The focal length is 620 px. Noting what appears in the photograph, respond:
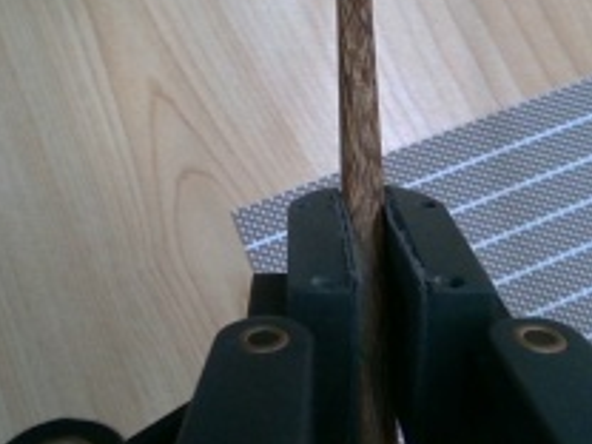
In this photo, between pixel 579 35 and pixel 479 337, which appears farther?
pixel 579 35

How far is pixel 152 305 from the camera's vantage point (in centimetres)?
18.8

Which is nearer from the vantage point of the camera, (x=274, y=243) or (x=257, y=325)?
(x=257, y=325)

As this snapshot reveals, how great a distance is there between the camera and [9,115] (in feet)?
0.648

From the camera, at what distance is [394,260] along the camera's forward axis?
0.297 ft

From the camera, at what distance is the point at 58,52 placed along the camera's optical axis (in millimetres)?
201

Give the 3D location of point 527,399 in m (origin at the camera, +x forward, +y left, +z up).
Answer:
(0.062, -0.023, -0.018)

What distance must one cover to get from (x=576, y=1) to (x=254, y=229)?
0.443ft

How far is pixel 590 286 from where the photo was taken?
0.192m

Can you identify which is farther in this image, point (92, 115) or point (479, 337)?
point (92, 115)

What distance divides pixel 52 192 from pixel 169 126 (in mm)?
41

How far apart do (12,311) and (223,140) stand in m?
0.082

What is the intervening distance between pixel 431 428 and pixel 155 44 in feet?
0.533

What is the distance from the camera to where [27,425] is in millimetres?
182

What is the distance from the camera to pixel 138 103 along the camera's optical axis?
0.653ft

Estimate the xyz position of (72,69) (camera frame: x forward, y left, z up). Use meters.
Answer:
(0.200, 0.073, 0.050)

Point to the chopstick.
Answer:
[357, 35]

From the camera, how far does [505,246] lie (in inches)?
7.62
